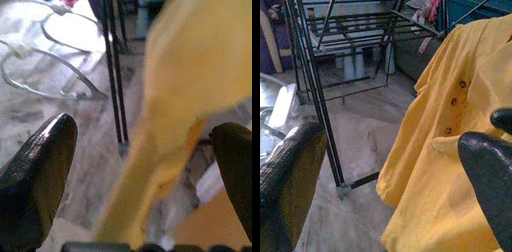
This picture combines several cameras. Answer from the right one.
For the log: distance between point (267, 169) and point (424, 91) in cm? roughly 33.6 cm
For the log: distance between point (442, 127) and point (333, 146) in cm? roughly 53.4 cm
For the log: distance between point (295, 31) and point (352, 195) in cm? roughly 63.4 cm
